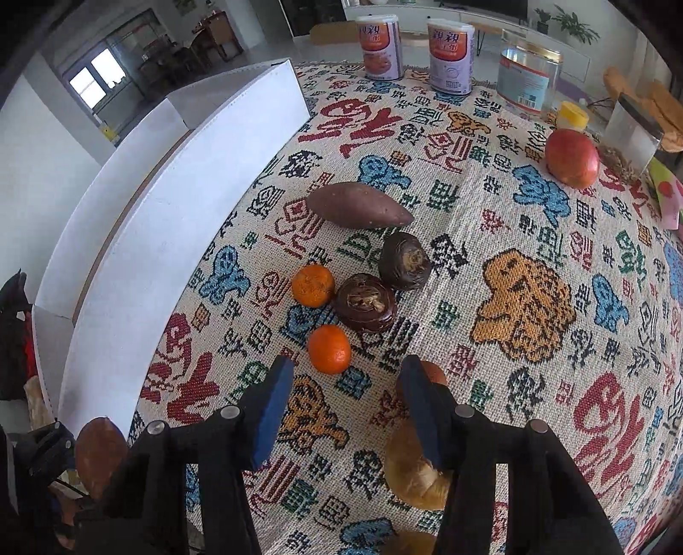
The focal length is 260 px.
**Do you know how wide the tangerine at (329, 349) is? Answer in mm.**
28 mm

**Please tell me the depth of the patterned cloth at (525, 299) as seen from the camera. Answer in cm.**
17.0 cm

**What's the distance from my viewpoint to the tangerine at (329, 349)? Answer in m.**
0.162 m

